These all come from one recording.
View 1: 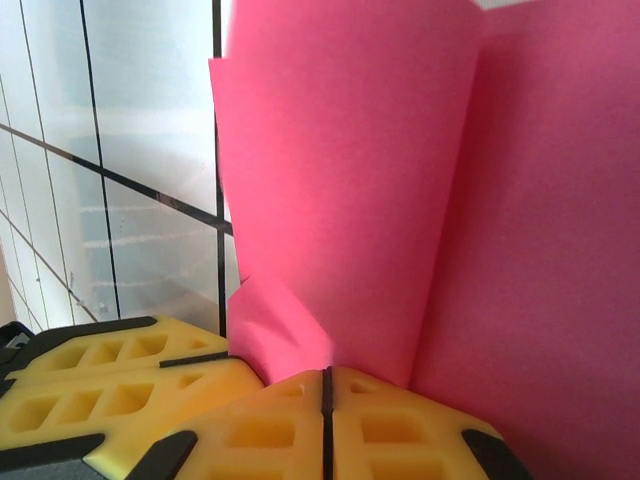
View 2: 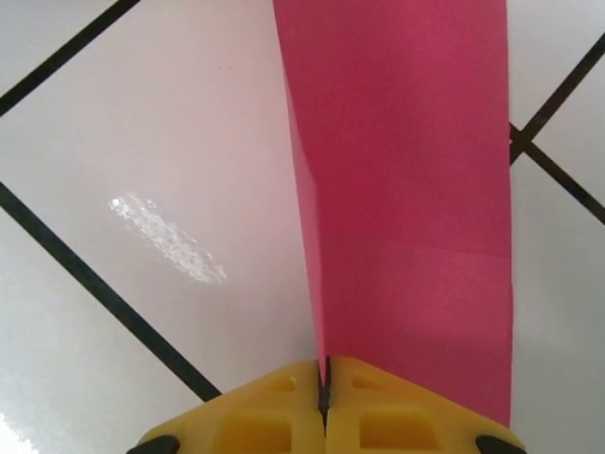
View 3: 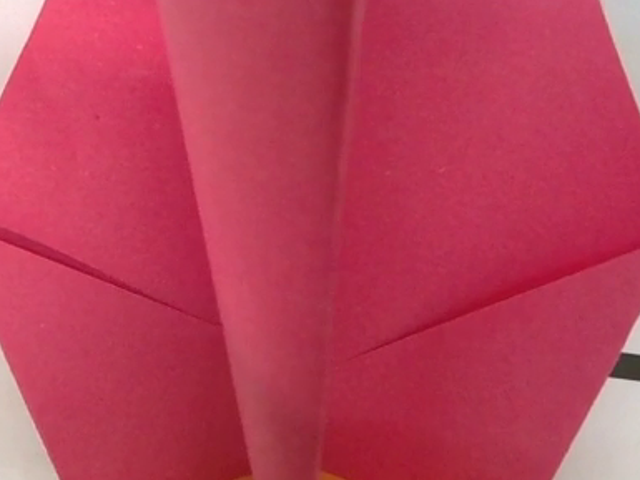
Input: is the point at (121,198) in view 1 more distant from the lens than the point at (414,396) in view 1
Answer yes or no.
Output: Yes
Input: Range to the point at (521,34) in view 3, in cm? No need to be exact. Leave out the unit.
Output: 10
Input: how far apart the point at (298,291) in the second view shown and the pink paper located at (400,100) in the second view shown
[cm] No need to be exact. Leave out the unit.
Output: 5
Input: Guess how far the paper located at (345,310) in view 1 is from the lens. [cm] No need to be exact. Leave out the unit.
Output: 8
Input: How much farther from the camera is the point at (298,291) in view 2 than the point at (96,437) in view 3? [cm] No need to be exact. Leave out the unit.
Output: 2
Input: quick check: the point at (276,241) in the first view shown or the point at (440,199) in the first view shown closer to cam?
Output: point at (440,199) in the first view shown
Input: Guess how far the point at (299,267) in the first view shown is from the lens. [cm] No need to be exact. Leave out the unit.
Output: 9
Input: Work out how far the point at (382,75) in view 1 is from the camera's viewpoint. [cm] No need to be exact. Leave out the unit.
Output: 7
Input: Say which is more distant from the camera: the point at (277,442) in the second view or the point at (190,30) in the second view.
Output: point at (190,30) in the second view
